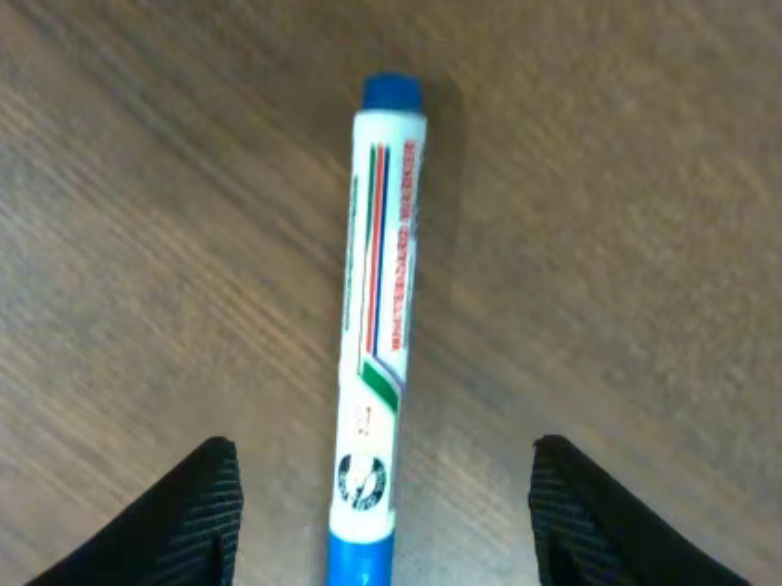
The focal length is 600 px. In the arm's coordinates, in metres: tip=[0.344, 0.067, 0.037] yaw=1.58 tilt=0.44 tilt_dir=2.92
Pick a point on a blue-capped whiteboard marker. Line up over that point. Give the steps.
Blue-capped whiteboard marker: pixel (389, 121)
Going straight down, the gripper lands at: (371, 406)
Gap right in the image ≈ 0.004 m
Gap up in the image ≈ 0.060 m
Image right, in the arm's axes = (cos(yaw), sin(yaw)) = (cos(1.58), sin(1.58)) = (-0.009, 1.000)
Image up, in the arm's axes = (-sin(yaw), cos(yaw)) = (-1.000, -0.009)
Move = gap right × image right + gap up × image up = 0.004 × (-0.009, 1.000) + 0.060 × (-1.000, -0.009) = (-0.060, 0.003) m
Target = tip + move = (0.344, 0.067) + (-0.060, 0.003) = (0.284, 0.070) m
Length of the move = √((-0.060)² + 0.003²) = 0.060 m
Lined up before the move (within 0.02 m)? 0.060 ≥ 0.02, so no
